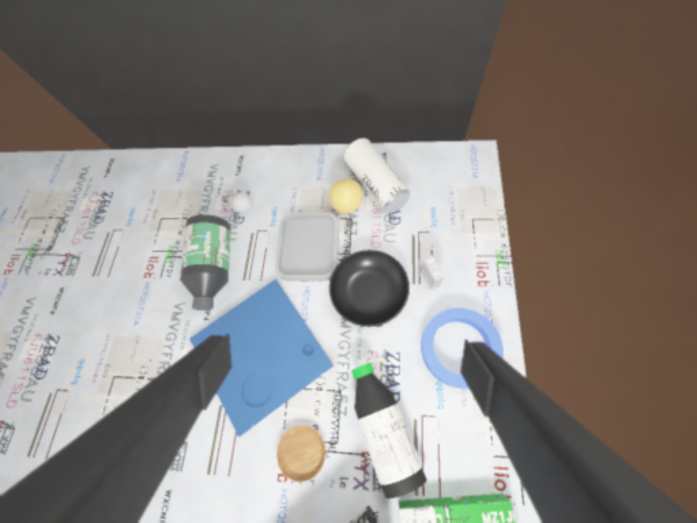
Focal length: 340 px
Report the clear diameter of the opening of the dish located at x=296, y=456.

6.4 centimetres

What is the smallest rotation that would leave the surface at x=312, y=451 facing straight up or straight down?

0°

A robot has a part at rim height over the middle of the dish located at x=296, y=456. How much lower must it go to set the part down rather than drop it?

1.0 centimetres

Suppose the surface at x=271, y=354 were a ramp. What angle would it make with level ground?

0°

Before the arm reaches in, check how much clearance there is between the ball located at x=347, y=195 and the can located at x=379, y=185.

0.9 centimetres

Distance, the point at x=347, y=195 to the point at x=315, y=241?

9.5 centimetres

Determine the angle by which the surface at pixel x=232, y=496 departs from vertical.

90°

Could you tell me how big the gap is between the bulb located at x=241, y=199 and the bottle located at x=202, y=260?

3.0 centimetres

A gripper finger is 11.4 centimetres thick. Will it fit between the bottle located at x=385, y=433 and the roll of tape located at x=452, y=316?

no

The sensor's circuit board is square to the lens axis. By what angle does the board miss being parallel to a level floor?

23°

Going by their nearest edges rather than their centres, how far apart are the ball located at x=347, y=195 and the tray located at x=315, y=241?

0.9 centimetres

